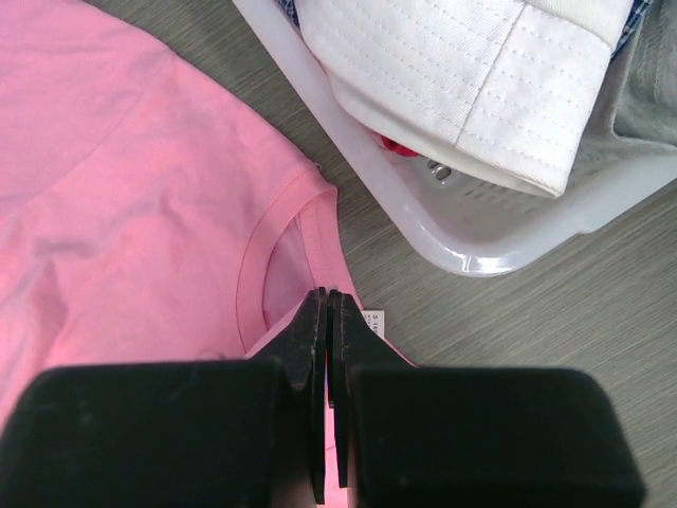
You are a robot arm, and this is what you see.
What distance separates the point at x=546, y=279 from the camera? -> about 27.6 centimetres
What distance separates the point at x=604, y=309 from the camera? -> about 27.6 centimetres
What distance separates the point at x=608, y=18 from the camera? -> about 13.0 centimetres
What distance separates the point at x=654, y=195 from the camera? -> about 27.1 centimetres
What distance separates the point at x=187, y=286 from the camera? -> about 28.2 centimetres
